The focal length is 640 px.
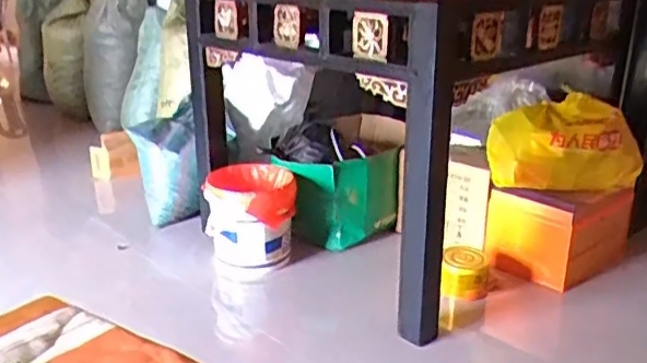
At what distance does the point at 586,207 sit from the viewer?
1834 millimetres

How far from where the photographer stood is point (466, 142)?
2.007m

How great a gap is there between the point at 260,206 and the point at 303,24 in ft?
1.726

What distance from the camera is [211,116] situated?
1924 mm

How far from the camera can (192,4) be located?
179.9 cm

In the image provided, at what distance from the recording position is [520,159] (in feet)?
5.858

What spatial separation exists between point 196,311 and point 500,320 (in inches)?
34.56

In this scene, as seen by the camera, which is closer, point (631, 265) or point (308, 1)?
point (308, 1)

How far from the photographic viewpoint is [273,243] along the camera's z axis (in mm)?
1841

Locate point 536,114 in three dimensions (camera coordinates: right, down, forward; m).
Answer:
(0.585, -0.185, 1.769)

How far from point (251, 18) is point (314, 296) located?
2.617ft

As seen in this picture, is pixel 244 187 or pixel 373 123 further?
pixel 373 123

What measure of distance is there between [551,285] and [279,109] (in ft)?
3.446

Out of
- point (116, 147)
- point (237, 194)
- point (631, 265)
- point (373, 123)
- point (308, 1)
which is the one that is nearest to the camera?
point (308, 1)

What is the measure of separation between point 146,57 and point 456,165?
151.5 cm

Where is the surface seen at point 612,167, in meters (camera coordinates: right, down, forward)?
(0.837, -0.040, 1.862)

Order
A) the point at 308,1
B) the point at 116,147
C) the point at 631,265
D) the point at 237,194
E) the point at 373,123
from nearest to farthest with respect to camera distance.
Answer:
the point at 308,1 → the point at 237,194 → the point at 631,265 → the point at 373,123 → the point at 116,147

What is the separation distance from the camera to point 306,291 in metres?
1.874

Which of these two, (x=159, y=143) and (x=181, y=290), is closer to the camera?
(x=181, y=290)

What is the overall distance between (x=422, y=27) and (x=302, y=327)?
0.984 metres

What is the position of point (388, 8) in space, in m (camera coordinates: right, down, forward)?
(0.127, -0.338, 1.255)

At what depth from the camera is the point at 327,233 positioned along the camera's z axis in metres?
2.003

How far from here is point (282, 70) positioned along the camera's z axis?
6.872ft
